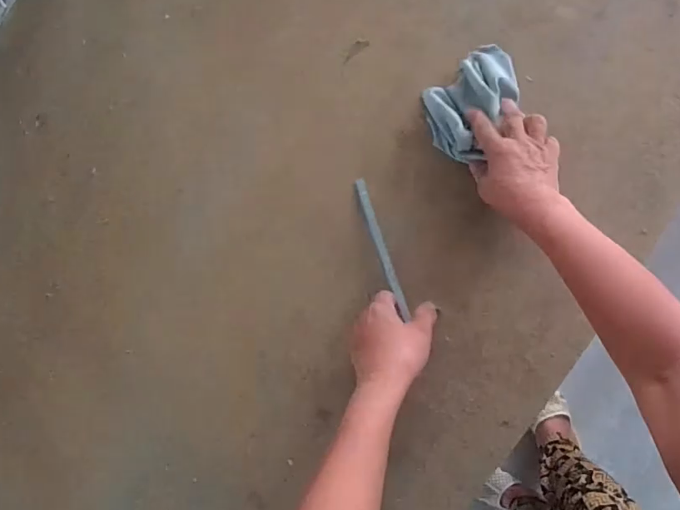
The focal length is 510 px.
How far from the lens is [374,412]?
407mm

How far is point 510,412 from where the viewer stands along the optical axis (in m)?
0.525

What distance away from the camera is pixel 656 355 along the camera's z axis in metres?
0.287

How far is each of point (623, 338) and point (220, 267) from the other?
0.467 m

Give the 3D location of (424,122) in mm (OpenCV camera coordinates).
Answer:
(95, -153, 573)

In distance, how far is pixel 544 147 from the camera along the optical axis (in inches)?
18.85

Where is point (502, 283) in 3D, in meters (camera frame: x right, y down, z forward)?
(0.178, 0.033, 0.545)

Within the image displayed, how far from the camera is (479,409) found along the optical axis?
536mm

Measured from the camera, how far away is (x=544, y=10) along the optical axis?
1.769 feet

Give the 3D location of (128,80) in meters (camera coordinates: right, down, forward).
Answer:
(-0.340, -0.248, 0.707)

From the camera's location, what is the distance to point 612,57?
0.514 metres

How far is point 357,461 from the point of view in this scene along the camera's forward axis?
38.1 cm

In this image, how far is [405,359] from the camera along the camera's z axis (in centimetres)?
44.1
